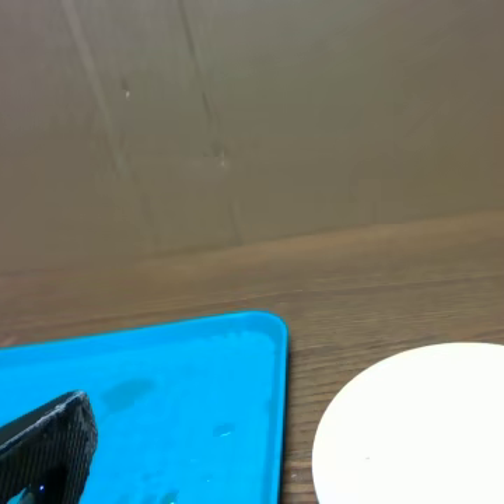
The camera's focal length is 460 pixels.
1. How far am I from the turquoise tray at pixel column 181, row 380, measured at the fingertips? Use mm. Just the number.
327
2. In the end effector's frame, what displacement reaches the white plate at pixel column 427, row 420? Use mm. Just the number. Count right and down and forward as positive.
[+78, +157, +156]
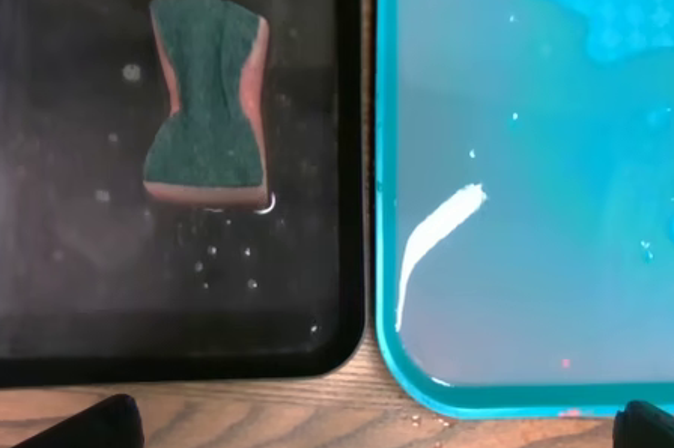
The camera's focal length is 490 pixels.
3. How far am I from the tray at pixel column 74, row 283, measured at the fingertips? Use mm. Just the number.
189
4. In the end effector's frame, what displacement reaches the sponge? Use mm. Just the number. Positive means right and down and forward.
[-75, -11, +134]
